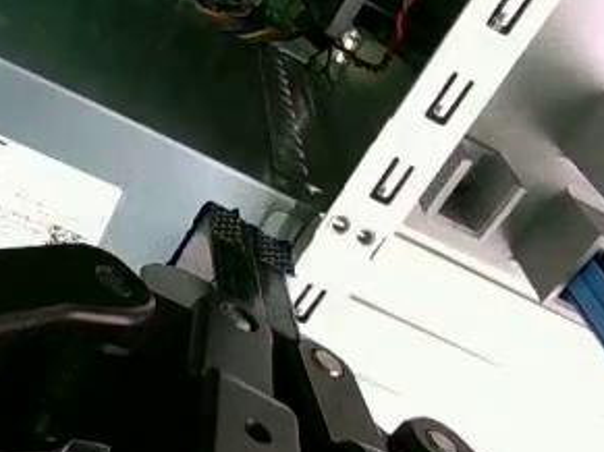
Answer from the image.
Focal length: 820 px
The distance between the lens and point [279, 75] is 31.1cm.
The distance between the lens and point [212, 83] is 26.0cm.
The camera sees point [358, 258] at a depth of 20.5cm.
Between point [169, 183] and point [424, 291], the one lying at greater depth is point [424, 291].
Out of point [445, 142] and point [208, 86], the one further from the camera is point [208, 86].
